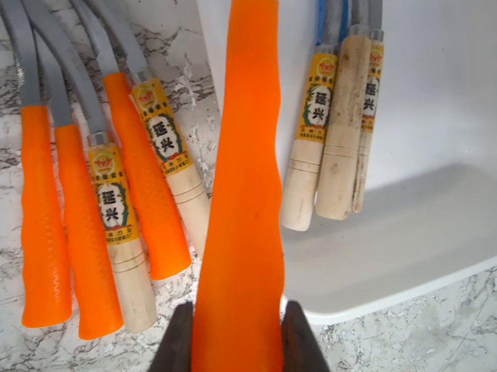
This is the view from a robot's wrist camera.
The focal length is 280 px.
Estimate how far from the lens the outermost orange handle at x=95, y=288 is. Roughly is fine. ~20 centimeters
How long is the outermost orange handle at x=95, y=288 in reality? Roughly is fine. ~14 centimeters
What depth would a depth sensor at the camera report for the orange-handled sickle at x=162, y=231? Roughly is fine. ~21 centimeters
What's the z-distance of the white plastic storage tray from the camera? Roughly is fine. ~24 centimeters
